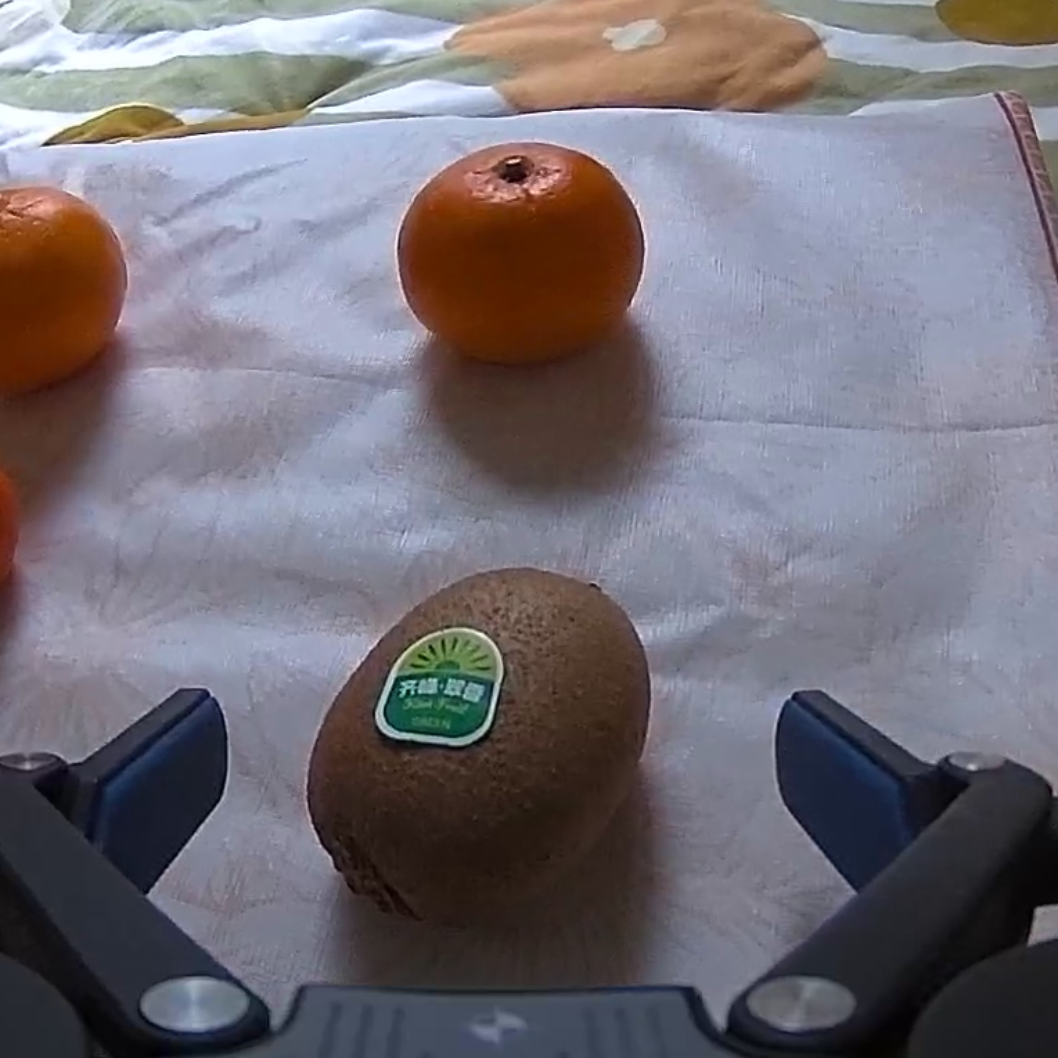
For it to be horizontally centred in the picture, the pale cloth seen at (830, 468) would have to travel to the left.
For the brown kiwi to get to the pale cloth seen at (830, 468), it must be dragged across the image to the right.
Left/right direction to push the tangerine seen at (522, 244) to the pale cloth seen at (830, 468): right.
Toward the tangerine, the pale cloth seen at (830, 468) must move in the image in this vertical direction: up.
